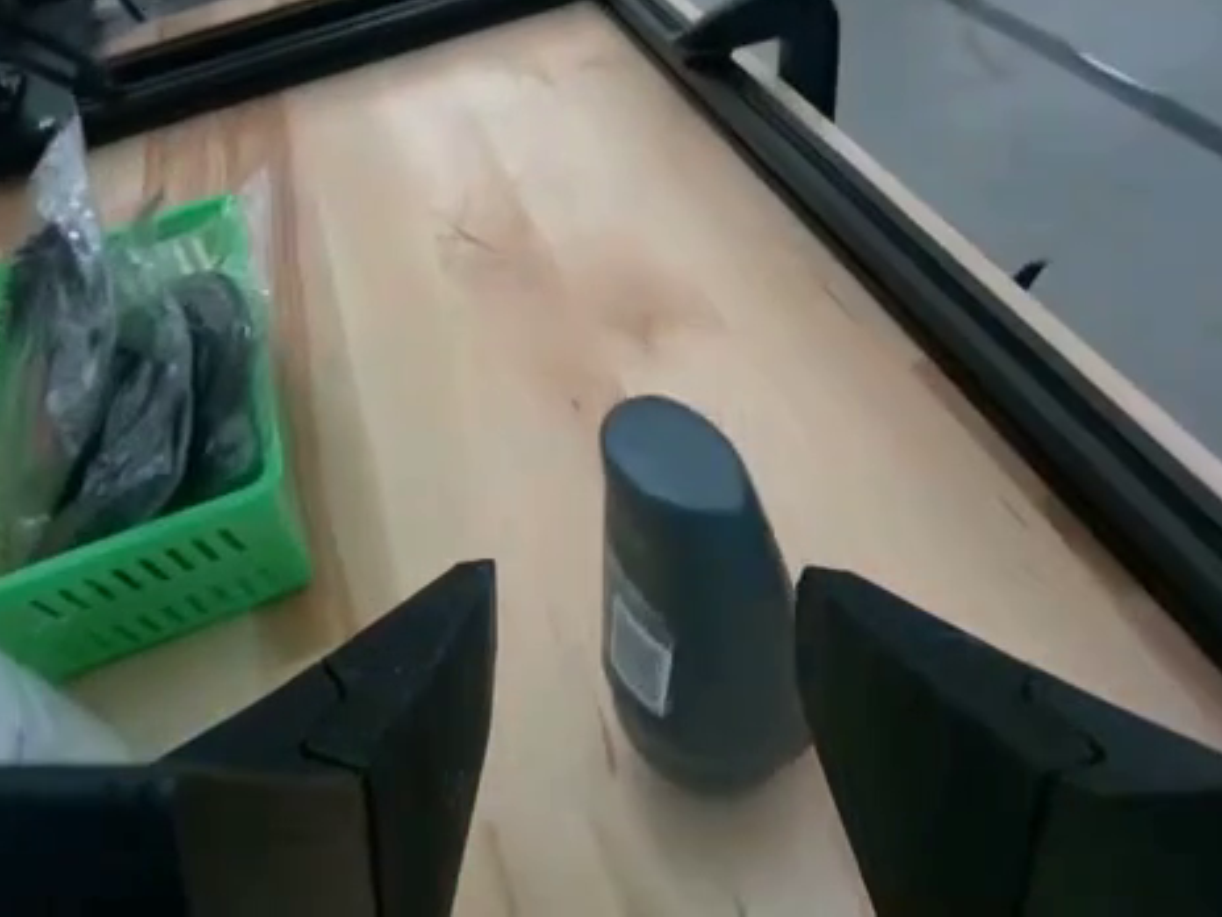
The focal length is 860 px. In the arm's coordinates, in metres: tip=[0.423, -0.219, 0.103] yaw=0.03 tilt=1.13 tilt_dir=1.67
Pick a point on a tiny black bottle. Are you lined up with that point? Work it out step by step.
Tiny black bottle: pixel (701, 678)
Going straight down, the gripper lands at: (688, 875)
Error right in the picture ≈ 0.006 m
Error up in the picture ≈ 0.009 m
Picture right, in the arm's axes = (cos(yaw), sin(yaw)) = (cos(0.03), sin(0.03)) = (1.000, 0.030)
Picture up, in the arm's axes = (-sin(yaw), cos(yaw)) = (-0.030, 1.000)
Move = error right × picture right + error up × picture up = 0.006 × (1.000, 0.030) + 0.009 × (-0.030, 1.000) = (0.006, 0.009) m
New position = tip + move = (0.423, -0.219) + (0.006, 0.009) = (0.429, -0.210) m
Distance to move = √(0.006² + 0.009²) = 0.011 m
Lined up (within 0.02 m)? 0.011 < 0.02, so yes
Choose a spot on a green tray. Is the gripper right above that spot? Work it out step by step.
Green tray: pixel (180, 573)
Going straight down, the gripper lands at: (688, 875)
Error right in the picture ≈ -0.124 m
Error up in the picture ≈ 0.068 m
Picture right, in the arm's axes = (cos(yaw), sin(yaw)) = (cos(0.03), sin(0.03)) = (1.000, 0.030)
Picture up, in the arm's axes = (-sin(yaw), cos(yaw)) = (-0.030, 1.000)
Move = error right × picture right + error up × picture up = -0.124 × (1.000, 0.030) + 0.068 × (-0.030, 1.000) = (-0.126, 0.064) m
New position = tip + move = (0.423, -0.219) + (-0.126, 0.064) = (0.297, -0.155) m
Distance to move = √((-0.126)² + 0.064²) = 0.141 m
Lined up (within 0.02 m)? 0.141 ≥ 0.02, so no
